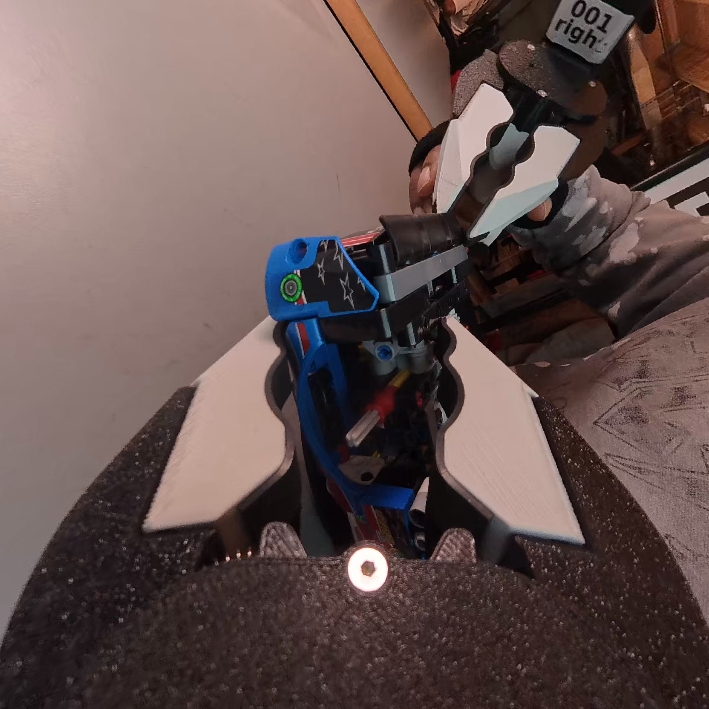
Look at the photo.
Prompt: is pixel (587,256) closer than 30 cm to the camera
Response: no

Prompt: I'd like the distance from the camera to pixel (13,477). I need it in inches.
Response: Around 4.1 in.

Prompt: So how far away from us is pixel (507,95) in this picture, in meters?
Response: Looks like 0.200 m.

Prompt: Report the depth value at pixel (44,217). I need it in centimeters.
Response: Its depth is about 13.3 cm.

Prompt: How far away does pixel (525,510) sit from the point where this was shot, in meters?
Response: It's about 0.064 m away.

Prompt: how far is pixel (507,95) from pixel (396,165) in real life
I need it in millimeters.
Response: 278 mm

